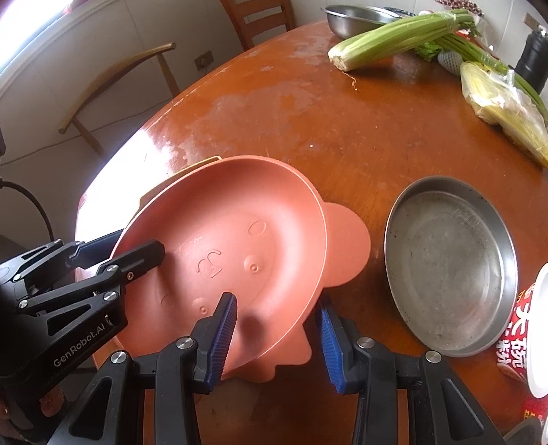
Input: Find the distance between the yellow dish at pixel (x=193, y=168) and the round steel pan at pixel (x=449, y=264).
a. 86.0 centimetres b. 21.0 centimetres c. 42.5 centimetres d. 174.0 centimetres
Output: b
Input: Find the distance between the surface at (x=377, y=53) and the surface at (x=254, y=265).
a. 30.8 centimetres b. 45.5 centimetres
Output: a
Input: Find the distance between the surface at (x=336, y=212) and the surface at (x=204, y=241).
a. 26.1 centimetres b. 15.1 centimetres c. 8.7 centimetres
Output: c
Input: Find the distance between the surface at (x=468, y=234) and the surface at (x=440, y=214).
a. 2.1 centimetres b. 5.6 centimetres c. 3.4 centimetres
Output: c
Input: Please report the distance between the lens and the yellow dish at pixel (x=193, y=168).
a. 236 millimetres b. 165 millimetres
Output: b
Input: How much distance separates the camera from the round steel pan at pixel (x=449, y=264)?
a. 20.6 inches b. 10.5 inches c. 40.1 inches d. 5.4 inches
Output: d
